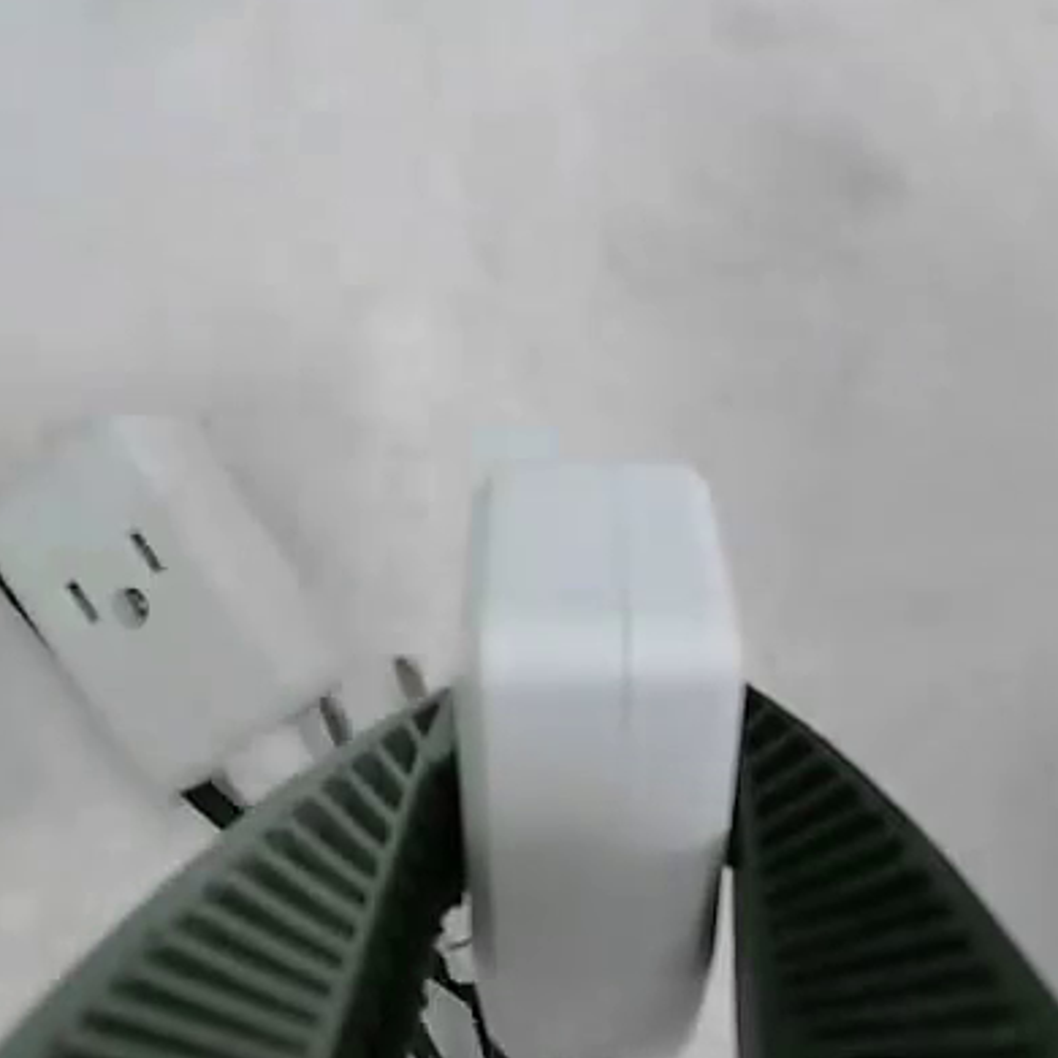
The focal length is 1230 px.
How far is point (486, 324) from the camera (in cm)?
16.3
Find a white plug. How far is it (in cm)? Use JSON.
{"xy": [603, 638], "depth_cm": 10.4}
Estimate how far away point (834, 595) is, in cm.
17.4
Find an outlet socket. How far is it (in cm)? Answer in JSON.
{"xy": [123, 584], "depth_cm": 16.9}
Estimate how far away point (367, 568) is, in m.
0.175
